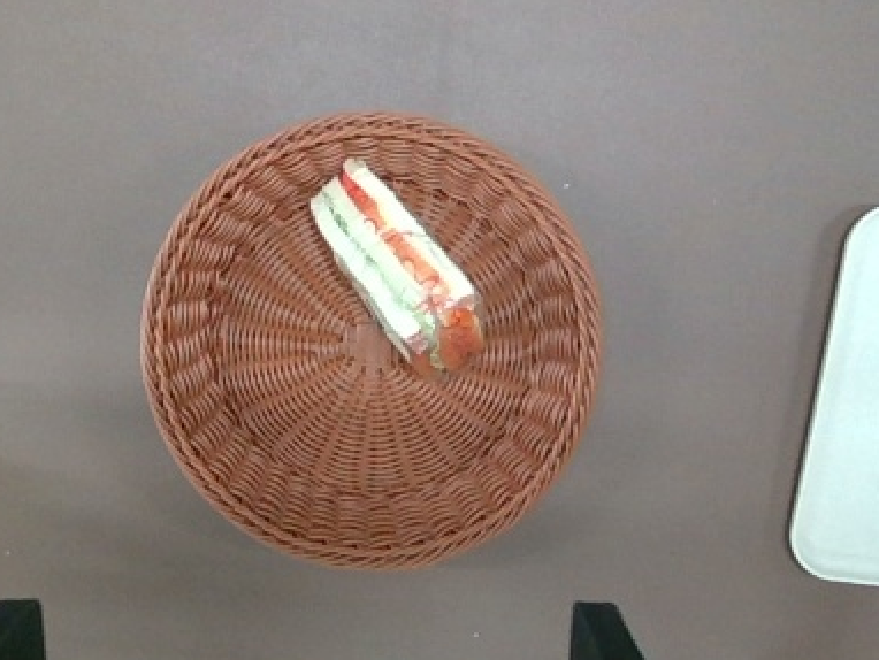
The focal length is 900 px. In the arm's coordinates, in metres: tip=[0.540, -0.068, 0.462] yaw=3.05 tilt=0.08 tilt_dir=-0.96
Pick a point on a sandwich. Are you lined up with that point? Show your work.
Sandwich: pixel (396, 263)
Where the gripper would land: (394, 333)
Offset right in the image ≈ 0.005 m
Offset up in the image ≈ 0.053 m
Image right, in the arm's axes = (cos(yaw), sin(yaw)) = (cos(3.05), sin(3.05)) = (-0.996, 0.091)
Image up, in the arm's axes = (-sin(yaw), cos(yaw)) = (-0.091, -0.996)
Move = offset right * image right + offset up * image up = 0.005 * (-0.996, 0.091) + 0.053 * (-0.091, -0.996) = (-0.010, -0.052) m
Target = tip + move = (0.540, -0.068) + (-0.010, -0.052) = (0.530, -0.120) m
Distance to move = sqrt((-0.010)^2 + (-0.052)^2) = 0.053 m
Lined up (within 0.02 m)? 0.053 >= 0.02, so no
